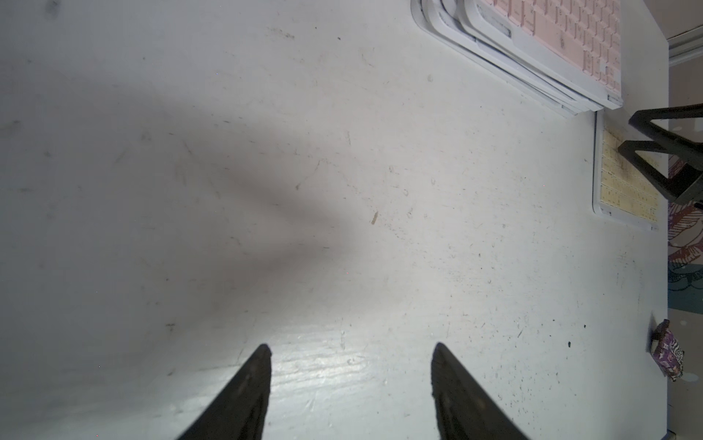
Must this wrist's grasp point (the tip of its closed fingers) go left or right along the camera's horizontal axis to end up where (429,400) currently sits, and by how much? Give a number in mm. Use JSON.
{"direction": "right", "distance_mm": 55}

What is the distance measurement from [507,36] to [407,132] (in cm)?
8.8

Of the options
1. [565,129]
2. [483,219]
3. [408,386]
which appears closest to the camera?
[408,386]

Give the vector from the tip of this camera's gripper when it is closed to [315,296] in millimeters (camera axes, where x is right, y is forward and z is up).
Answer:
(-19, 40, 9)

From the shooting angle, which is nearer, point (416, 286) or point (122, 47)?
point (122, 47)

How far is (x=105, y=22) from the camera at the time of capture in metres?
0.095

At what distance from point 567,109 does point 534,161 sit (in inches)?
3.14

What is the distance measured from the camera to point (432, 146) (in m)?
0.178

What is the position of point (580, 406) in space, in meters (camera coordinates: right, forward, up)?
(0.262, 0.279, -0.203)

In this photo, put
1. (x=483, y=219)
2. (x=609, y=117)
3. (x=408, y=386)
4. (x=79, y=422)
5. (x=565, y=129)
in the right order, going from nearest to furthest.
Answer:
(x=79, y=422)
(x=408, y=386)
(x=483, y=219)
(x=565, y=129)
(x=609, y=117)

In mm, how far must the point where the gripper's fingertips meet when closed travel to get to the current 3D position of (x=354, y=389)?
67

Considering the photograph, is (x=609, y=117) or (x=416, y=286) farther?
(x=609, y=117)

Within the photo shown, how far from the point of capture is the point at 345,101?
14.5 cm

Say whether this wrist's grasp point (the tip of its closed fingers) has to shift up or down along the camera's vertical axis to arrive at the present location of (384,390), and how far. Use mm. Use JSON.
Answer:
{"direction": "down", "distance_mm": 52}

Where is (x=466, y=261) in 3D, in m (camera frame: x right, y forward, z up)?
(0.091, 0.192, -0.033)

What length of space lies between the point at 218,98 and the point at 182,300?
0.086 m

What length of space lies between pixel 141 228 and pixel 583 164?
41.9cm

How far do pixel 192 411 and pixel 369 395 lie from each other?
0.308 ft

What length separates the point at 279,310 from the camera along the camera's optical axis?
126 mm

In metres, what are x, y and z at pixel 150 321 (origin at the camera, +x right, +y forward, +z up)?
(-0.082, 0.101, -0.040)

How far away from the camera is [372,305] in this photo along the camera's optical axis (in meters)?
0.151

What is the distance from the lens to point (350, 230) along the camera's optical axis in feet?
0.475

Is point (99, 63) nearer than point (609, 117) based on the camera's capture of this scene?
Yes

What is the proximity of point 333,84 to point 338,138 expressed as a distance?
29mm

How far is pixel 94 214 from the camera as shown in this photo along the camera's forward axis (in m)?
0.093

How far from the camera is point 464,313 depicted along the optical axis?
7.47 inches

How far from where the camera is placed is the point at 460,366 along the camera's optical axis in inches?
3.17
